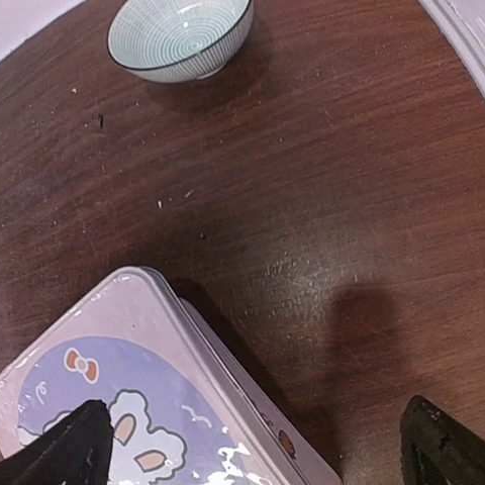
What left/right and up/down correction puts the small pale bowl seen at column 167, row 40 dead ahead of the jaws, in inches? 2.7 inches to the left and 5.4 inches up
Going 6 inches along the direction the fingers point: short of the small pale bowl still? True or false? true
